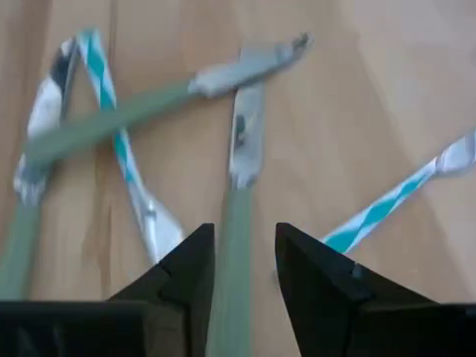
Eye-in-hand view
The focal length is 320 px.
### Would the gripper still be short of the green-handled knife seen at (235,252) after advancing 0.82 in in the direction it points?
yes

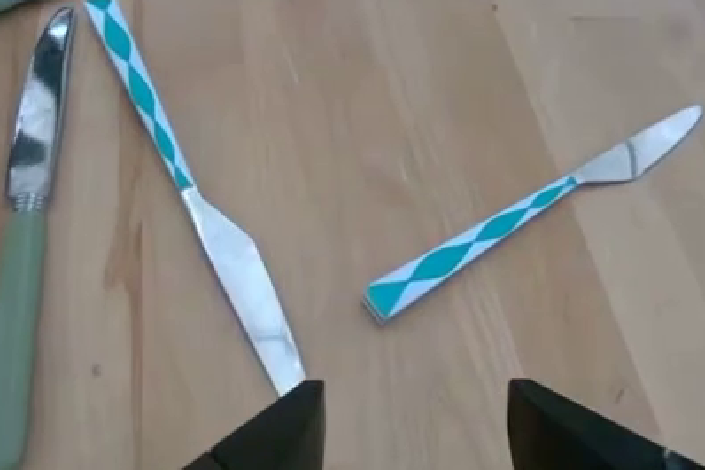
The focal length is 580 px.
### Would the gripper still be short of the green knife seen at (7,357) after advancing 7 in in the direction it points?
no

